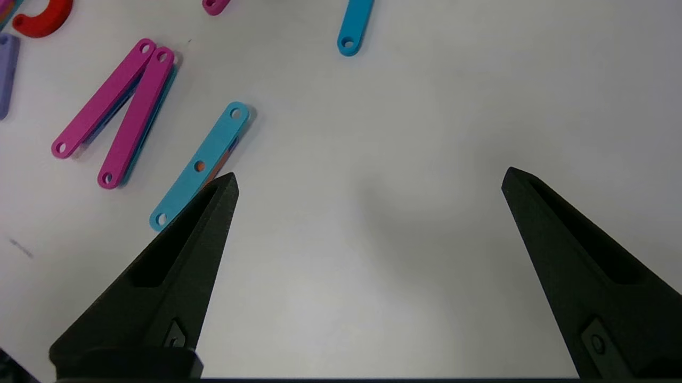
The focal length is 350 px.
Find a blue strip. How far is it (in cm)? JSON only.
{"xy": [224, 136], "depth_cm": 26.9}
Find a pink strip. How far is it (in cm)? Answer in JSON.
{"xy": [129, 69], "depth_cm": 29.5}
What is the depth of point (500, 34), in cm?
25.9
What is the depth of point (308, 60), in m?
0.281
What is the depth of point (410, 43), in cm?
27.0
